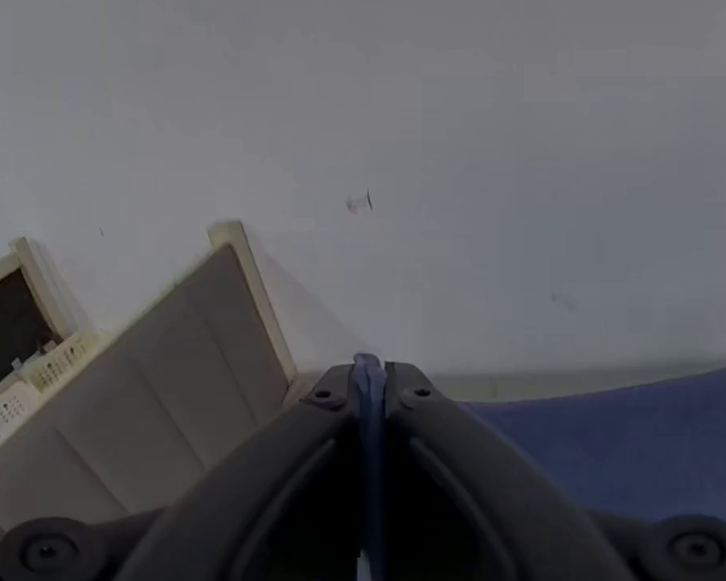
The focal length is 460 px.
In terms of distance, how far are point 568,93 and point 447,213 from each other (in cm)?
27.3

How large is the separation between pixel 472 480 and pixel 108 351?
2.110 feet

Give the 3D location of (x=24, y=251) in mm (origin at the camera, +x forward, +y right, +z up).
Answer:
(1175, -1045, 59)

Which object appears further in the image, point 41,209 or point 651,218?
point 41,209

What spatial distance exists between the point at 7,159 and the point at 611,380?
5.304 ft

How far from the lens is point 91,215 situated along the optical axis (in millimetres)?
1027

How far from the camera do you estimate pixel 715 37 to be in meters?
0.446

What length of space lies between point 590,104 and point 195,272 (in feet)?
2.253

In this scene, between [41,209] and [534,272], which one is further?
[41,209]

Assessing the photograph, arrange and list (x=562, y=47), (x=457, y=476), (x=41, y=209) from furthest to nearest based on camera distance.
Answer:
(x=41, y=209) > (x=562, y=47) > (x=457, y=476)

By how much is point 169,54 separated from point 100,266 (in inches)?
25.74

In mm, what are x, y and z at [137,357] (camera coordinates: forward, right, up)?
(624, -327, -111)

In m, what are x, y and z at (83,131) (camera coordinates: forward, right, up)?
(0.888, -0.656, 0.334)

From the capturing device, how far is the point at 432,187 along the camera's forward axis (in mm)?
717

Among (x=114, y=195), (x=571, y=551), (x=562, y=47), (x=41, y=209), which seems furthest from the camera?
(x=41, y=209)

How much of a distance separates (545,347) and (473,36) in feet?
1.865

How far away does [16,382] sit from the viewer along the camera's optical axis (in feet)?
3.630

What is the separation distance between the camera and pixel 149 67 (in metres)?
0.745

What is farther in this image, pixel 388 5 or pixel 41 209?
pixel 41 209

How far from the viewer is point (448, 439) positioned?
0.274 feet

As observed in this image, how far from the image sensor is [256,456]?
0.081 metres

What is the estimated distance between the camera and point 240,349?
847 millimetres

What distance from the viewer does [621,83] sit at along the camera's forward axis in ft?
1.751
